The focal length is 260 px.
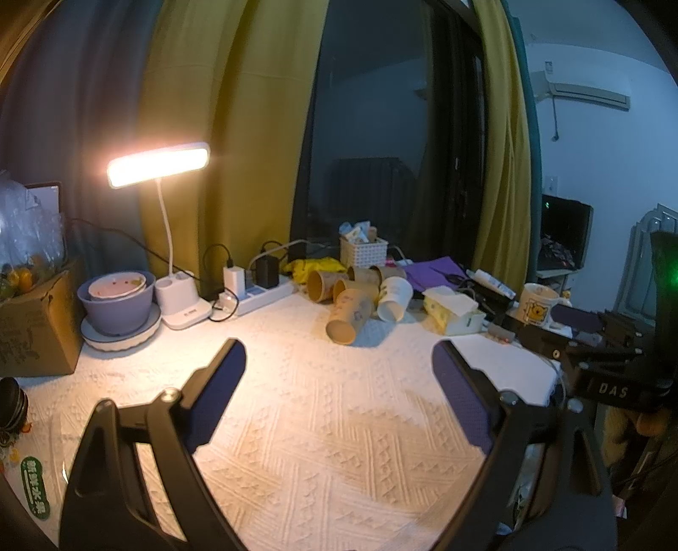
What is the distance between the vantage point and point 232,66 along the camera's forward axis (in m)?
0.364

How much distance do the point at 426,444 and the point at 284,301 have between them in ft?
1.364

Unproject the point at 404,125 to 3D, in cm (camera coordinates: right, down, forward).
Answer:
(29.0, -63.7, 95.6)

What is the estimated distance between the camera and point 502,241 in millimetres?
1003

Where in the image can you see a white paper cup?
[393,297]

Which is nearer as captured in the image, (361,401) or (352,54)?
(361,401)

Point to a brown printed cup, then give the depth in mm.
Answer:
[351, 315], 414 mm

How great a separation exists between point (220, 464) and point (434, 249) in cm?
122.6

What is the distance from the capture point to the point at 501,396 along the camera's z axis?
0.230 ft

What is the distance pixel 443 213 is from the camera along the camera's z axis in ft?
3.770

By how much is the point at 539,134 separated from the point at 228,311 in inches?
57.98

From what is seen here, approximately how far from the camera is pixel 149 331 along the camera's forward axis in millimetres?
346

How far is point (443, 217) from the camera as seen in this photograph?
1149 mm

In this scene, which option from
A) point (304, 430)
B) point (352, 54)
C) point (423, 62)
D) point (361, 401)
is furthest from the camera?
point (423, 62)

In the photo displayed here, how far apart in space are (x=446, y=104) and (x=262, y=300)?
1.226 meters

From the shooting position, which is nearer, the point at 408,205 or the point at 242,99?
the point at 242,99

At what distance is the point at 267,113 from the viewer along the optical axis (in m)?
0.444

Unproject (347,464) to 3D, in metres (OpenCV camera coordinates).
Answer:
(0.010, 0.191, 0.209)

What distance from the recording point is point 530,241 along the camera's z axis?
0.965m
